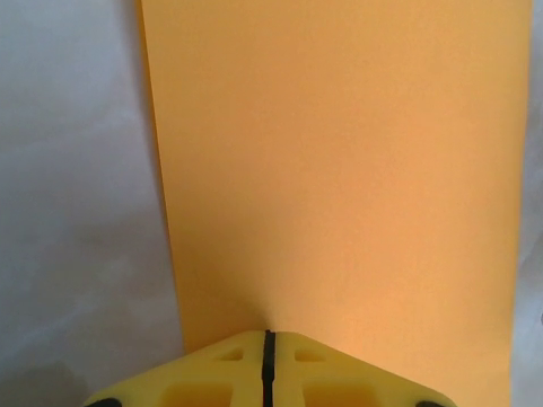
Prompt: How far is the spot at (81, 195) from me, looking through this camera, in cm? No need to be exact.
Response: 7

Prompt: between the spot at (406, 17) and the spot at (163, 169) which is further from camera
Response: spot at (406, 17)

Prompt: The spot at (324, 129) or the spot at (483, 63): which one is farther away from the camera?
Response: spot at (483, 63)

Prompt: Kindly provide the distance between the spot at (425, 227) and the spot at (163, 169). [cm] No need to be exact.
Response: 7

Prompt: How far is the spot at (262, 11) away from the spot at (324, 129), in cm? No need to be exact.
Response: 3

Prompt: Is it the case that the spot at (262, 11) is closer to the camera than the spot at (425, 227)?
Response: yes

